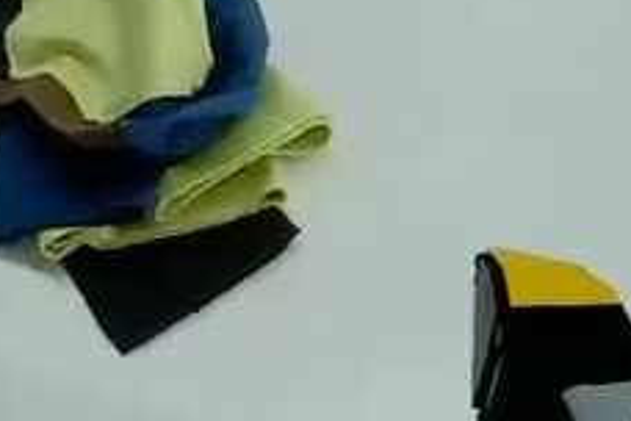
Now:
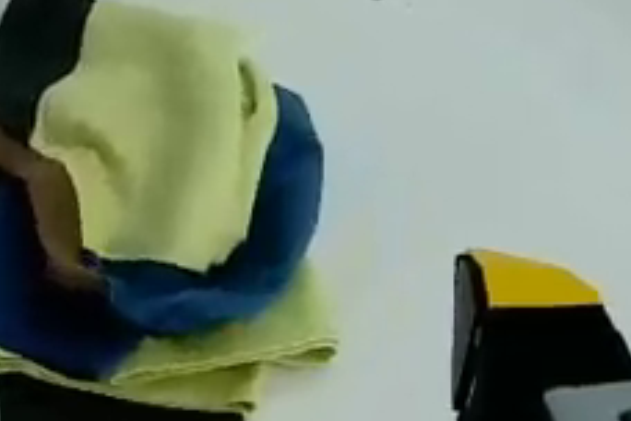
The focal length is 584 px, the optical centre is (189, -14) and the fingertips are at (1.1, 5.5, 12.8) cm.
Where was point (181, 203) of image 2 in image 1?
[150, 56]
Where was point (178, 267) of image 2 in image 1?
[169, 97]
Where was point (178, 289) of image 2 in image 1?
[177, 108]
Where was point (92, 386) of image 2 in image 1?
[145, 233]
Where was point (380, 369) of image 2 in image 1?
[376, 142]
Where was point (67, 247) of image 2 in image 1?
[77, 122]
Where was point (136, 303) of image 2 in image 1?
[150, 127]
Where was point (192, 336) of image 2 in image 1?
[203, 150]
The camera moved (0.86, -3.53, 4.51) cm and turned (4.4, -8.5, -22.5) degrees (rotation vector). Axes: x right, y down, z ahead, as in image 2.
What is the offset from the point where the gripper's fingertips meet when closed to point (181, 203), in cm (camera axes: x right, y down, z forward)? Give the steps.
In image 1: (150, 56)
Lens distortion: too large to triangulate
Estimated depth: about 21.4 cm
Right of the camera: about -0.3 cm
Down from the camera: about 8.3 cm
Offset = (right, down, depth) - fingertips = (-0.3, 8.3, 21.4) - (1.1, 5.5, 12.8) = (-1.4, 2.8, 8.6) cm
Would the fingertips close on that exact spot? no
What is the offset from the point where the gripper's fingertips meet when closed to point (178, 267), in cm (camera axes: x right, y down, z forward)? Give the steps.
In image 1: (169, 97)
Lens distortion: too large to triangulate
Estimated depth: about 19.1 cm
Right of the camera: about -0.4 cm
Down from the camera: about 10.0 cm
Offset = (right, down, depth) - fingertips = (-0.4, 10.0, 19.1) - (1.1, 5.5, 12.8) = (-1.5, 4.5, 6.3) cm
Would the fingertips close on that exact spot? no
